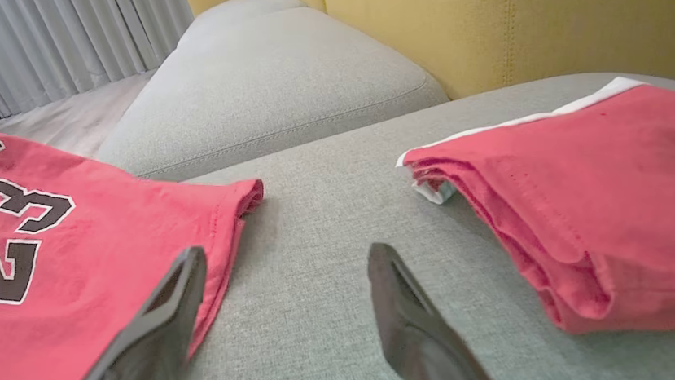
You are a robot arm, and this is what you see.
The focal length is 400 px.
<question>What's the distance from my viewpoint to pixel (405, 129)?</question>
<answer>approx. 0.375 m</answer>
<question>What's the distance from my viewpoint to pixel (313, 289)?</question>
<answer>approx. 0.207 m</answer>
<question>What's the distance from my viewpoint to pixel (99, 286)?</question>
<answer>approx. 0.217 m</answer>
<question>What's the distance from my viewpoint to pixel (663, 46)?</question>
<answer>approx. 0.524 m</answer>
